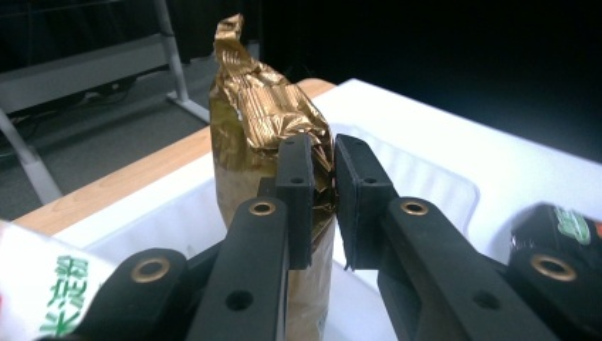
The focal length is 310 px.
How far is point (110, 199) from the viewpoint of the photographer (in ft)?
1.05

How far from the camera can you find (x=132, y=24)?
1.72 m

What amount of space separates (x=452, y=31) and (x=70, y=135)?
5.584 feet

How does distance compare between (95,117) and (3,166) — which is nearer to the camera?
(3,166)

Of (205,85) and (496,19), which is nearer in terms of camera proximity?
(496,19)

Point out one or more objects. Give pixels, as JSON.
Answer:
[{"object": "gold bag", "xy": [263, 134]}]

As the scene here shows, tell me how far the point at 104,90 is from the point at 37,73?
0.55 metres

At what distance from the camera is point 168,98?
1.79 metres

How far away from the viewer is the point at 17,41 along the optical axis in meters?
1.35

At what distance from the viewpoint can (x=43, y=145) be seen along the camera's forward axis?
1.44m

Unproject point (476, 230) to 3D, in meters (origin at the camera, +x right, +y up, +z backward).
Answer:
(0.162, -0.056, -0.284)

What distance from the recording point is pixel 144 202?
30.2 centimetres

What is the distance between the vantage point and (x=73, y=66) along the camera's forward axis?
1326 millimetres

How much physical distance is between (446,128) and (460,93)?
501mm

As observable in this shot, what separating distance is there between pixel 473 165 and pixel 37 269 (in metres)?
0.39

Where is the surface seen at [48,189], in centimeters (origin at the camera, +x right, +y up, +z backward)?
(-98.2, -7.3, -119.0)

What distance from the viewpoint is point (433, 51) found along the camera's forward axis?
2.803 ft

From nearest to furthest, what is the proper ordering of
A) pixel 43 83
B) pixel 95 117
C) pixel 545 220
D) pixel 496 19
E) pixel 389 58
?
pixel 545 220 < pixel 496 19 < pixel 389 58 < pixel 43 83 < pixel 95 117
